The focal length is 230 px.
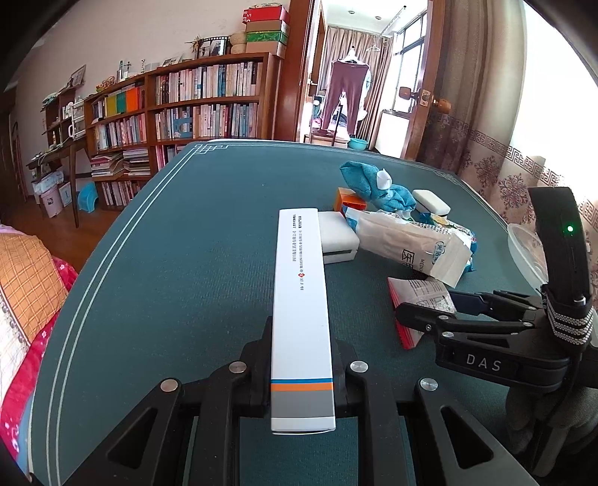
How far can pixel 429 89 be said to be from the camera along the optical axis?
1.548 feet

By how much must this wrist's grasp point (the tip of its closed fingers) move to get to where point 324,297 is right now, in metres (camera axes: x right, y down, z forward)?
(0.010, -0.021, -0.038)

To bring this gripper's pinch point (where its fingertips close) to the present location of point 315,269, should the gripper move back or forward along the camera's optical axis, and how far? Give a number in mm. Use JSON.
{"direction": "back", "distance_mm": 29}

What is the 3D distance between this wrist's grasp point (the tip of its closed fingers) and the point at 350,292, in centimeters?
8.5

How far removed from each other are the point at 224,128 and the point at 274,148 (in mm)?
929

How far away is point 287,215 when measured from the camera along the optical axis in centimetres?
12.4

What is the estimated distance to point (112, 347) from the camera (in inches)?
5.04

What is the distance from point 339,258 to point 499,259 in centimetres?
30.5

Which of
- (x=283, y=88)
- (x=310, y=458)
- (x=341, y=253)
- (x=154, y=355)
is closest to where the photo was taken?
(x=310, y=458)

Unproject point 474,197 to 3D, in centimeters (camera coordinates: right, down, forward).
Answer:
(46.7, -17.5, 47.2)

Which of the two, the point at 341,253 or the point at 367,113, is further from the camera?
the point at 367,113

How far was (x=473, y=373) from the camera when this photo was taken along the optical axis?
0.282ft

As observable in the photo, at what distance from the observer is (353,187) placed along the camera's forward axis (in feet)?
0.846

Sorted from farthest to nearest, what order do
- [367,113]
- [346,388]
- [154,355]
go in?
[367,113]
[154,355]
[346,388]

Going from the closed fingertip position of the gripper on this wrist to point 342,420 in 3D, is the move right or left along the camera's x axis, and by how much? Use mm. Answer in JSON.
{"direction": "right", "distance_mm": 27}

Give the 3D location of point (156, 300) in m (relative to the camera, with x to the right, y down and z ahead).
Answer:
(-0.125, 0.032, 0.169)

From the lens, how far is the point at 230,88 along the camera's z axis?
3.171ft

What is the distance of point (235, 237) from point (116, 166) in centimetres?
178.3

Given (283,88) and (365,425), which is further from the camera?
(283,88)

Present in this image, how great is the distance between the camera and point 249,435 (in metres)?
0.108

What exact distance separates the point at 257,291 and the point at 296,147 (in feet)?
1.371

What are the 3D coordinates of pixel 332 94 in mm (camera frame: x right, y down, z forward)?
(349, -1883, 2060)

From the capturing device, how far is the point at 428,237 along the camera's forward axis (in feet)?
0.601

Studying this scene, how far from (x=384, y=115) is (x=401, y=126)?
892 millimetres

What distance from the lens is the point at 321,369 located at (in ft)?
0.238

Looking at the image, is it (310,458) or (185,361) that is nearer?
(310,458)

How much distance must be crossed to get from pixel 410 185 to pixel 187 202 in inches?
16.28
